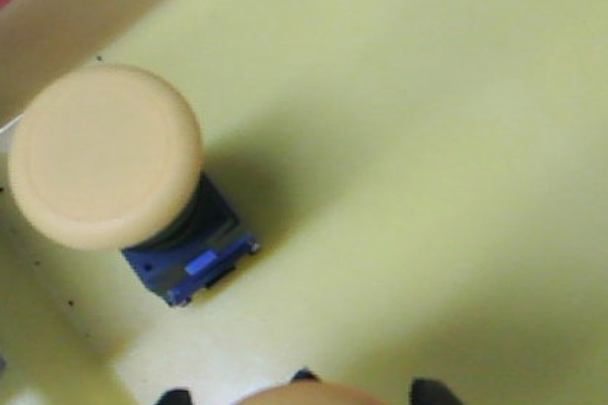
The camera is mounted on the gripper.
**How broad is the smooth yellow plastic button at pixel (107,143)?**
38 mm

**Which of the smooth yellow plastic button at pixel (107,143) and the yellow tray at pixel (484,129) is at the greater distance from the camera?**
The yellow tray

